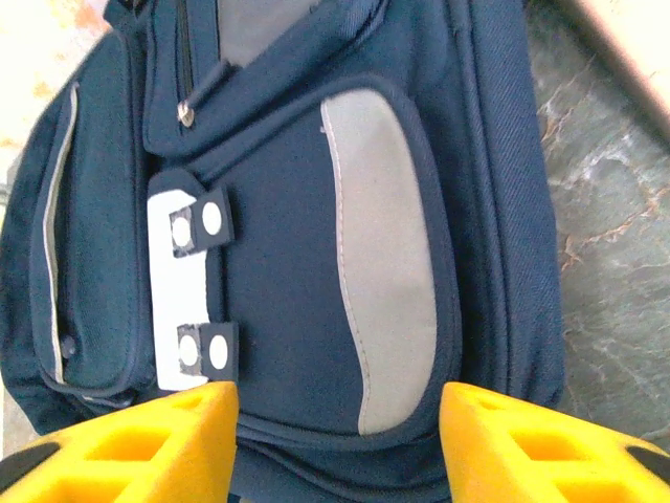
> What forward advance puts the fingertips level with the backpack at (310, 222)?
0.070 m forward.
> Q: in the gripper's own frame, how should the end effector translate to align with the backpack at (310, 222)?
Move 0.011 m left and 0.015 m up.
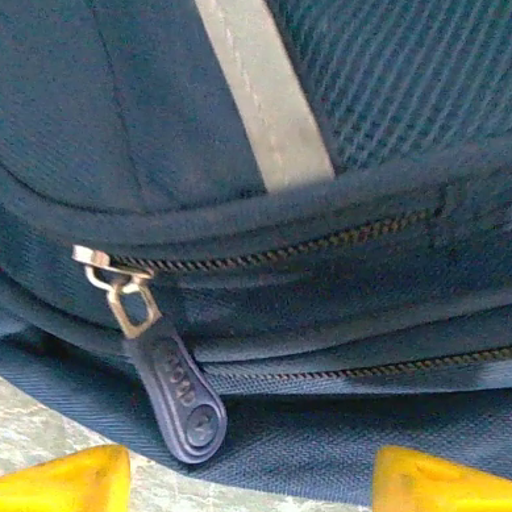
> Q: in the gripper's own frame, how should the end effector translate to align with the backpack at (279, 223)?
Move 0.004 m right and 0.047 m up.
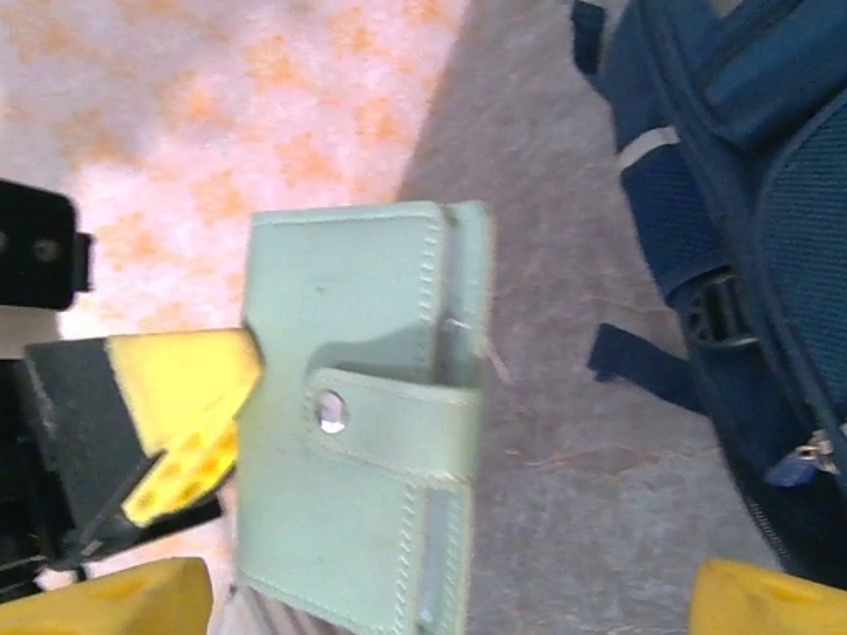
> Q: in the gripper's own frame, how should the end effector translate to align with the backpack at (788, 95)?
Move 0.118 m right and 0.053 m up.
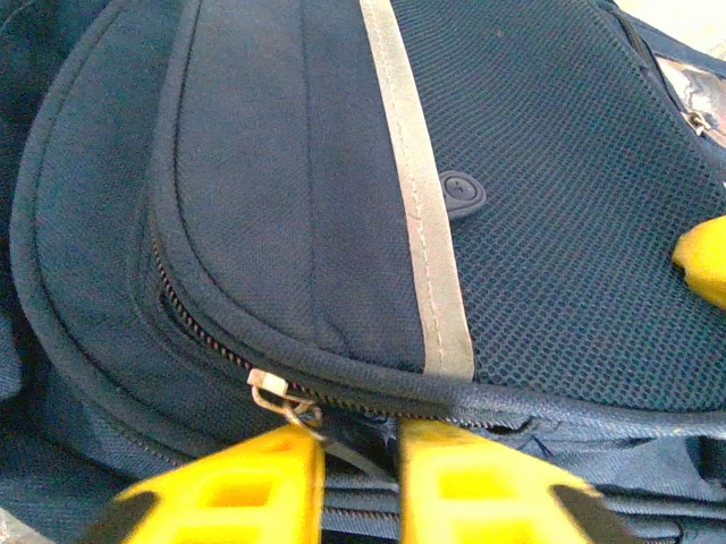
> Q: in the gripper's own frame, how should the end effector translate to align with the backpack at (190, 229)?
Move 0.032 m left and 0.044 m up.
